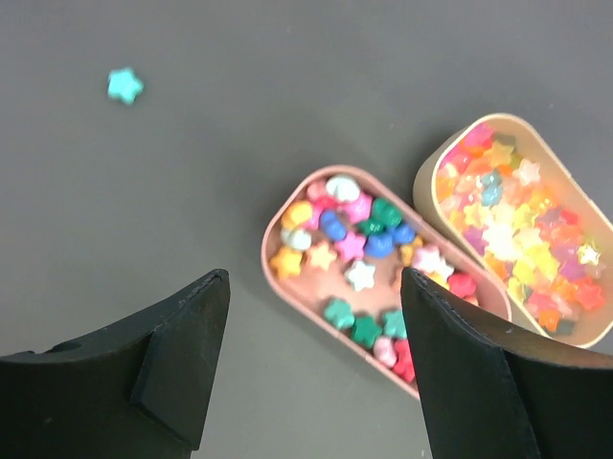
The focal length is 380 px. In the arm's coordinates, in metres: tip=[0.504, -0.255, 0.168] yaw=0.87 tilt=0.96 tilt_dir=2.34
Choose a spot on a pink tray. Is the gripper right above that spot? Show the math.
Pink tray: at (307, 291)
Going straight down, the gripper lands at: (291, 270)
Error right in the image ≈ 0.014 m
Error up in the image ≈ -0.016 m
Image right, in the arm's axes = (cos(yaw), sin(yaw)) = (cos(0.87), sin(0.87)) = (0.645, 0.764)
Image up, in the arm's axes = (-sin(yaw), cos(yaw)) = (-0.764, 0.645)
Move = error right × image right + error up × image up = 0.014 × (0.645, 0.764) + (-0.016) × (-0.764, 0.645) = (0.021, 0.000) m
Target = tip + move = (0.504, -0.255) + (0.021, 0.000) = (0.525, -0.255) m
Length of the move = √(0.021² + 0.000²) = 0.021 m
Lined up (within 0.02 m)? 0.021 ≥ 0.02, so no
